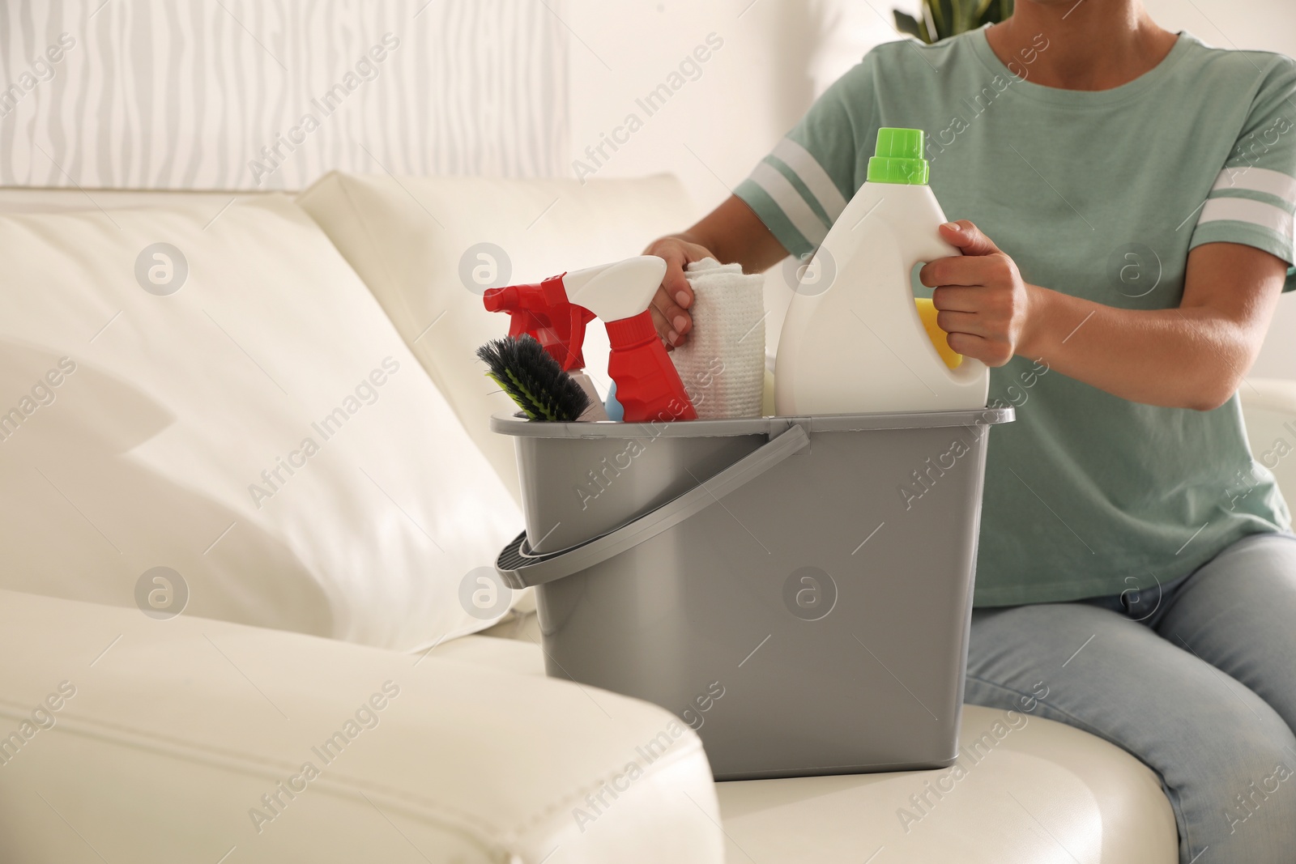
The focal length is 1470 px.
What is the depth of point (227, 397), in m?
1.157
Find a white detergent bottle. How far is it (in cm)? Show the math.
Position in the image: (875, 304)
Edges: (859, 410), (901, 131)
Apparent size = sqrt((901 - 859)^2 + (410 - 131)^2) = 282 px
Actual size ≈ 18.4 cm
Depth = focal length * actual size / apparent size = 1470 * 18.4 / 282 = 95.9 cm
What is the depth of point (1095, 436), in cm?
134.2
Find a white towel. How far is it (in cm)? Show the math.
Position in the image: (723, 341)
Edges: (723, 265), (725, 419)
Apparent size = sqrt((725 - 723)^2 + (419 - 265)^2) = 154 px
Actual size ≈ 10.2 cm
Depth = focal length * actual size / apparent size = 1470 * 10.2 / 154 = 97.4 cm
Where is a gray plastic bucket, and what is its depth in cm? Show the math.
Position in the image: (764, 579)
Edges: (518, 537), (965, 622)
Apparent size = sqrt((965 - 518)^2 + (622 - 537)^2) = 455 px
Actual size ≈ 30.1 cm
Depth = focal length * actual size / apparent size = 1470 * 30.1 / 455 = 97.2 cm
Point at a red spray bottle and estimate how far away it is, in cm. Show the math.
Position in the image: (622, 323)
Edges: (490, 289), (695, 410)
Apparent size = sqrt((695 - 490)^2 + (410 - 289)^2) = 238 px
Actual size ≈ 15.4 cm
Depth = focal length * actual size / apparent size = 1470 * 15.4 / 238 = 95.1 cm
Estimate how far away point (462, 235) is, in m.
1.516
